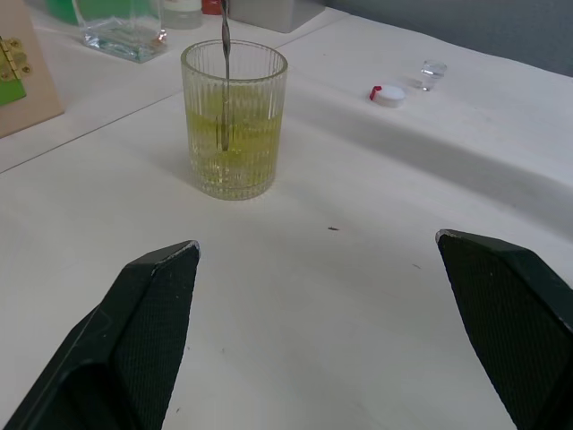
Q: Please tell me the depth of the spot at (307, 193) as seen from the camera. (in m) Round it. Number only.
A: 0.29
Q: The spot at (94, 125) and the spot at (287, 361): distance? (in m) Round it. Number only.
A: 0.28
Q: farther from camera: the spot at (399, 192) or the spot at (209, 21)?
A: spot at (209, 21)
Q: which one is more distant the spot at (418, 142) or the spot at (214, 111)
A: spot at (418, 142)
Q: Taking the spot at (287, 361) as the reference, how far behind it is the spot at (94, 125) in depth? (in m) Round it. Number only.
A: 0.14
